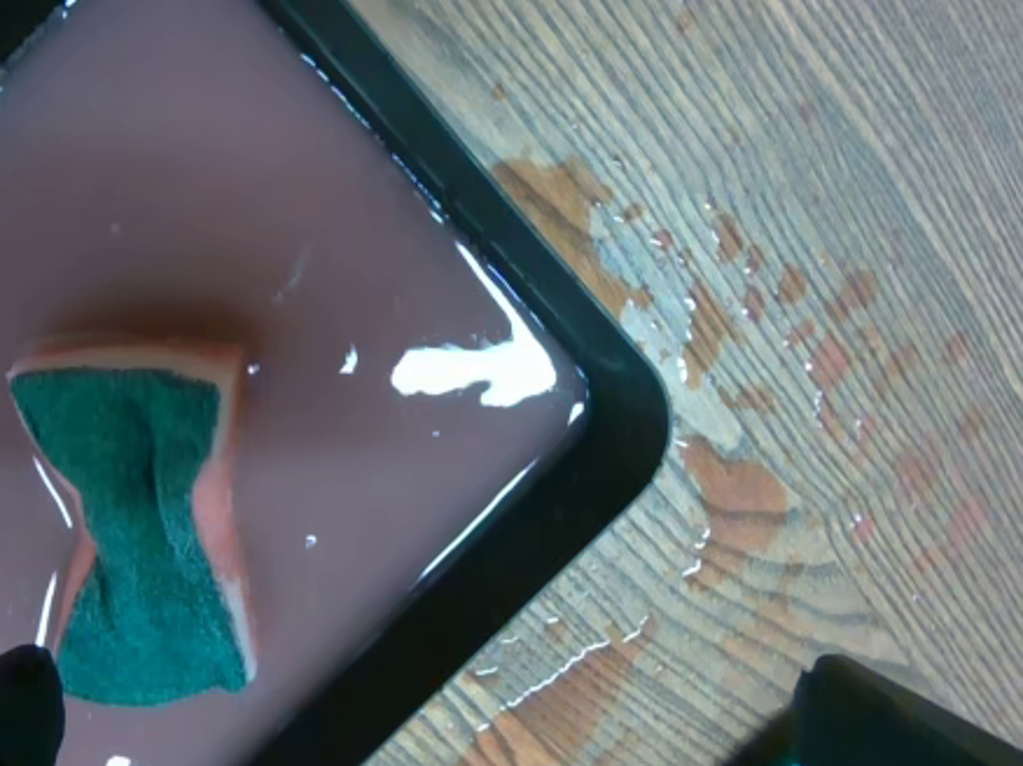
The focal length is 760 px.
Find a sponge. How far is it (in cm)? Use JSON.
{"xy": [124, 402], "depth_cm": 17.7}
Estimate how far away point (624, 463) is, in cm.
20.9
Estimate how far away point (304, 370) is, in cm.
21.0
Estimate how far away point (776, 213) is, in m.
0.235
